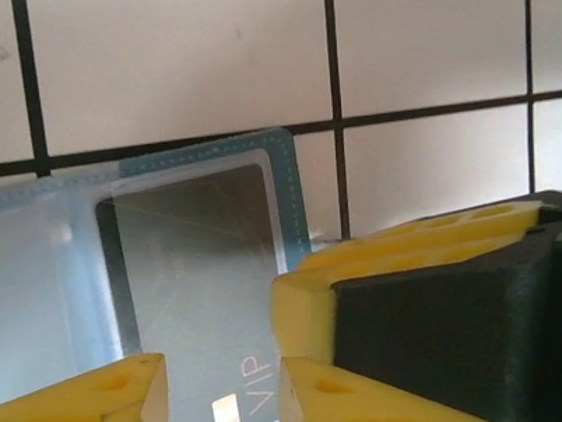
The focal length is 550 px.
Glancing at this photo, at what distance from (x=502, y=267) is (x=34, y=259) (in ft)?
0.383

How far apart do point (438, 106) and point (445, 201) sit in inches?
1.48

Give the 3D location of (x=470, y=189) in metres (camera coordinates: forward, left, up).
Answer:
(0.232, -0.076, 0.009)

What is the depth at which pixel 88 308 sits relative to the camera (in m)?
0.155

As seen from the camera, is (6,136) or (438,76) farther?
(438,76)

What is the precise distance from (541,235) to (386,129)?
0.107 metres

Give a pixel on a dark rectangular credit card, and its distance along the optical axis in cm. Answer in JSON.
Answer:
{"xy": [192, 289], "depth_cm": 16.8}

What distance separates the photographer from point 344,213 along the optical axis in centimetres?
20.1

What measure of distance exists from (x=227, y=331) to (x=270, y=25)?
9.8cm

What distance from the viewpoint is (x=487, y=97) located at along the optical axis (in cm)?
23.1

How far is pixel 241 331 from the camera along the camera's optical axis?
0.586ft

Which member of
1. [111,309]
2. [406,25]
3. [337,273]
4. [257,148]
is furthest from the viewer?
[406,25]

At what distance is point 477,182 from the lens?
0.234m

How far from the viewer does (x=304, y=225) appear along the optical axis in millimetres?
191

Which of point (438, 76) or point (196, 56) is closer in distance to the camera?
point (196, 56)

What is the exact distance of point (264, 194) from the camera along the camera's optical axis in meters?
0.181

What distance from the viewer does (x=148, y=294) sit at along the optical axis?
0.161 m

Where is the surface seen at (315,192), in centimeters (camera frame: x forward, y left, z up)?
(19.3, -1.1, 0.7)
